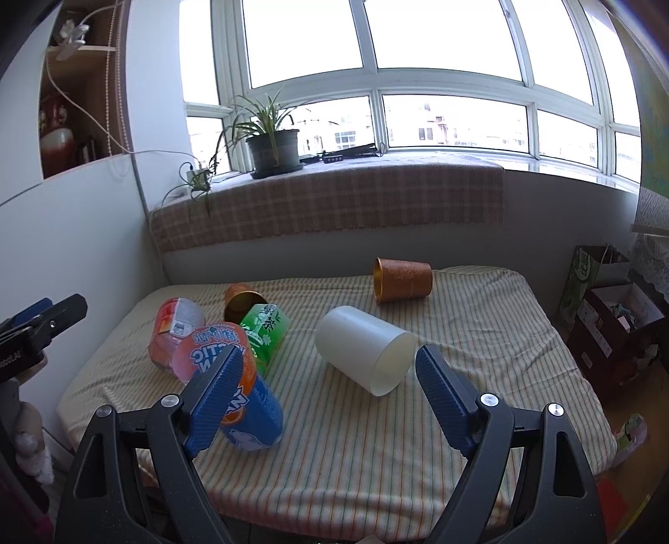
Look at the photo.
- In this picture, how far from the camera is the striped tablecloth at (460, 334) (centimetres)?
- 30.6 cm.
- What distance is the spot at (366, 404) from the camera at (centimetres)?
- 24.7 cm.
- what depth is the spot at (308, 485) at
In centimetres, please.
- 17.3 cm.
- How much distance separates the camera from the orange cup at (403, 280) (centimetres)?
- 36.6 cm.
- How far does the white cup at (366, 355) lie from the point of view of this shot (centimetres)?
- 22.8 cm.
